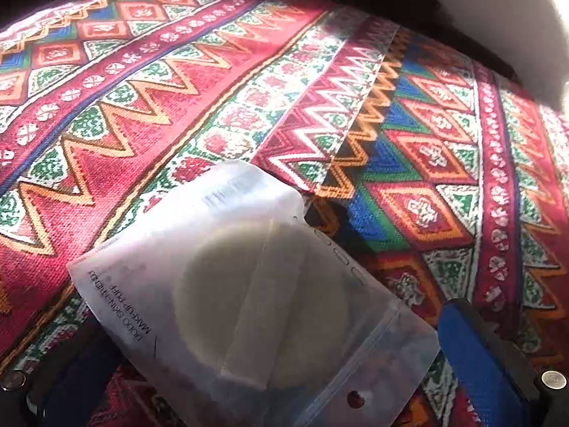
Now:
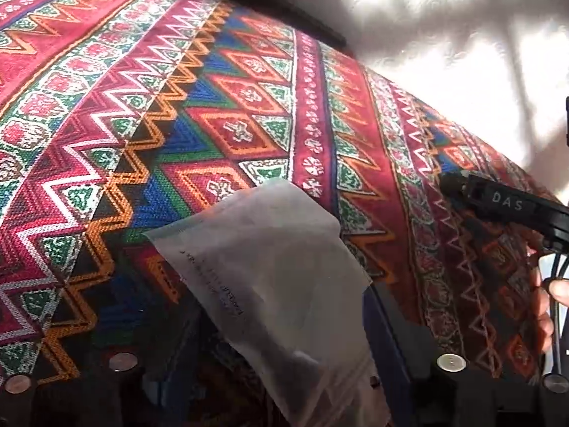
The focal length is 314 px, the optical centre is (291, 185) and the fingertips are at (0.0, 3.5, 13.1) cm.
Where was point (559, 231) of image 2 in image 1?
out of view
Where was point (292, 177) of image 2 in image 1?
[482, 205]
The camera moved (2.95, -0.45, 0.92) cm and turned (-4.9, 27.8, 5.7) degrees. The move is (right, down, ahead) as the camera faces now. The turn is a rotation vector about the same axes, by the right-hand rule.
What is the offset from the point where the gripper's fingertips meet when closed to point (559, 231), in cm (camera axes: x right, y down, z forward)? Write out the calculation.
Same point in image 1: out of view, so can't triangulate
Estimated depth ≈ 14.1 cm
Right of the camera ≈ 16.7 cm
Down from the camera ≈ 2.9 cm
Offset = (right, down, depth) - fingertips = (16.7, 2.9, 14.1) - (0.0, 3.5, 13.1) = (16.7, -0.6, 1.0) cm
If I closed now, would that point be between the fingertips? no
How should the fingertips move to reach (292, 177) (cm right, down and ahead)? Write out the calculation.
Same point in image 1: (482, 205)
Lens distortion: too large to triangulate
Estimated depth ≈ 16.5 cm
Right of the camera = (x - centre x) · depth / focal length = (292 - 291) · 16.5 / 314 = 0.1 cm
Down from the camera = (y - centre y) · depth / focal length = (177 - 185) · 16.5 / 314 = -0.4 cm
Offset = (right, down, depth) - fingertips = (0.1, -0.4, 16.5) - (0.0, 3.5, 13.1) = (0.1, -3.9, 3.4) cm
If I closed now, would that point be between the fingertips? no
